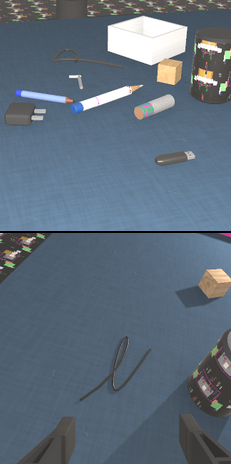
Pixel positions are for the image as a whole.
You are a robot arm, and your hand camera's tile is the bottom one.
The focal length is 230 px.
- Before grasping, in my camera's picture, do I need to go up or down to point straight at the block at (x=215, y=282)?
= up
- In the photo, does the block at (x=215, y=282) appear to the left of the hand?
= no
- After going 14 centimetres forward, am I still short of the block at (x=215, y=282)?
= yes
